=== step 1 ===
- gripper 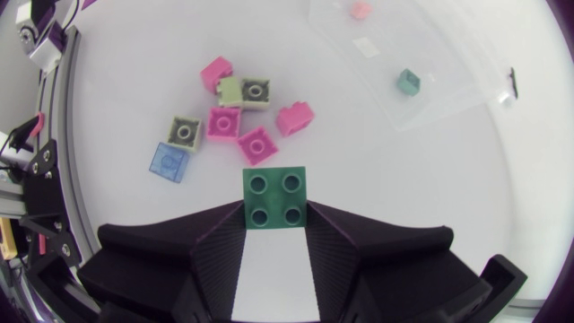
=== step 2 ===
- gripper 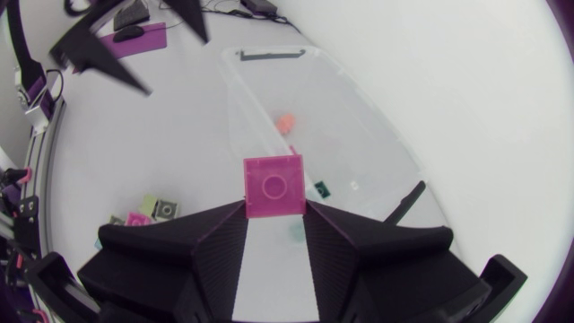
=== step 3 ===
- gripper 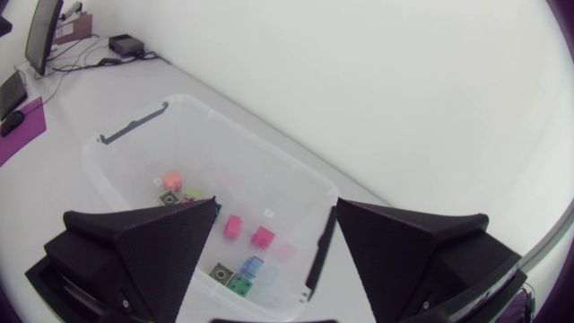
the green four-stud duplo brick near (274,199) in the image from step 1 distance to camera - 9.4 cm
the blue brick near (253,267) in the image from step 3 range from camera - 27.9 cm
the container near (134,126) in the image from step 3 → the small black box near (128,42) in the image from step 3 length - 79.2 cm
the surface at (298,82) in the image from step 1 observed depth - 24.5 cm
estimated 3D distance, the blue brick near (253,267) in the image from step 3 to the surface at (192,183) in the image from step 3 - 19.3 cm
